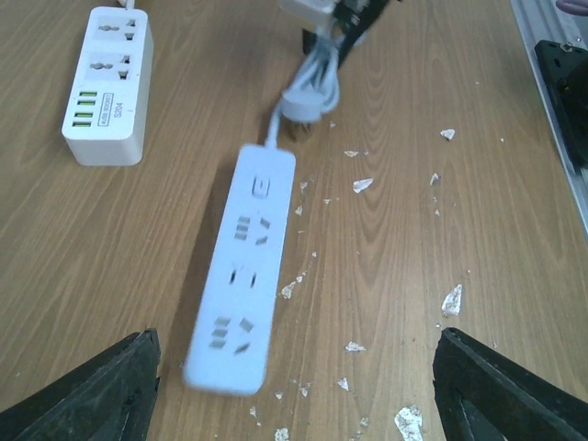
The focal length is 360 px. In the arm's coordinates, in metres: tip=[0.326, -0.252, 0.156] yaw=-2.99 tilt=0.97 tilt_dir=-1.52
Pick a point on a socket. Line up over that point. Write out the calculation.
Socket: at (225, 363)
Going straight down, the gripper lands at: (262, 397)
Gap right in the picture: about -0.023 m
Gap up in the picture: about 0.016 m
Picture right, in the arm's axes = (cos(yaw), sin(yaw)) = (cos(-2.99), sin(-2.99)) = (-0.989, -0.151)
Picture up, in the arm's axes = (-sin(yaw), cos(yaw)) = (0.151, -0.989)
Move = gap right * picture right + gap up * picture up = -0.023 * (-0.989, -0.151) + 0.016 * (0.151, -0.989) = (0.025, -0.012) m
Target = tip + move = (0.326, -0.252) + (0.025, -0.012) = (0.351, -0.264) m
Length of the move = sqrt(0.025^2 + (-0.012)^2) = 0.028 m
Already lined up (within 0.02 m)? 0.028 >= 0.02, so no
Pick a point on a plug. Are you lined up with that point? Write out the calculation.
Plug: at (105, 119)
Going straight down, the gripper lands at: (262, 397)
Gap right in the picture: about -0.125 m
Gap up in the picture: about 0.184 m
Picture right, in the arm's axes = (cos(yaw), sin(yaw)) = (cos(-2.99), sin(-2.99)) = (-0.989, -0.151)
Picture up, in the arm's axes = (-sin(yaw), cos(yaw)) = (0.151, -0.989)
Move = gap right * picture right + gap up * picture up = -0.125 * (-0.989, -0.151) + 0.184 * (0.151, -0.989) = (0.151, -0.163) m
Target = tip + move = (0.326, -0.252) + (0.151, -0.163) = (0.477, -0.415) m
Length of the move = sqrt(0.151^2 + (-0.163)^2) = 0.222 m
Lined up (within 0.02 m)? 0.222 >= 0.02, so no
